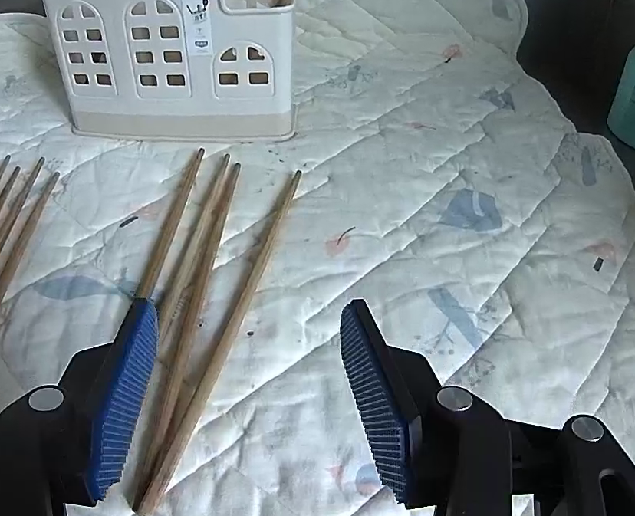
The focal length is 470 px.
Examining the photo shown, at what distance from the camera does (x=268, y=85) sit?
325 mm

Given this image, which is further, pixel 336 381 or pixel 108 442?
pixel 336 381

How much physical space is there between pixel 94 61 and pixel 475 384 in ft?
1.101

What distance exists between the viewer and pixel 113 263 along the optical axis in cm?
26.2

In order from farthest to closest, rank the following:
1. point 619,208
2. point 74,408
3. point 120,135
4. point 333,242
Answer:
point 120,135
point 619,208
point 333,242
point 74,408

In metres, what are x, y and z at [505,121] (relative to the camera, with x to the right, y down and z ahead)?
(0.173, -0.116, 0.392)

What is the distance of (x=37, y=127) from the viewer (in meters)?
0.360

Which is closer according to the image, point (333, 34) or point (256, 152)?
point (256, 152)

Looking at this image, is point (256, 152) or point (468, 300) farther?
point (256, 152)

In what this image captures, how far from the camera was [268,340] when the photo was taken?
0.234 m

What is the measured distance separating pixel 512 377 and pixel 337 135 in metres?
0.227

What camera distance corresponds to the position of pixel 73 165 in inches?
12.76

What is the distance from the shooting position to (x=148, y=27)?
0.283 meters

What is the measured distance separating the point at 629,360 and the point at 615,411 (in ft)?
0.117

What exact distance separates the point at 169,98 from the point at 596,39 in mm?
523

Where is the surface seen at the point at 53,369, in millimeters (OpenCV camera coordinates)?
(-131, 62, 210)

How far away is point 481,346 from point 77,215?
262 mm

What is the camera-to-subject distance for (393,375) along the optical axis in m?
0.093

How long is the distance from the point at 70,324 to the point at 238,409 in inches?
4.08

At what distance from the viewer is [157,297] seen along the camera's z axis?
0.247 metres

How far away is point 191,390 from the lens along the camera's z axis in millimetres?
211

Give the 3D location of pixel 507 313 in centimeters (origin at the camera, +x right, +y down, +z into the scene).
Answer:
(10.7, 3.3, 25.0)

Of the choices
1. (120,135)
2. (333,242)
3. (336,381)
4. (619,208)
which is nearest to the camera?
(336,381)
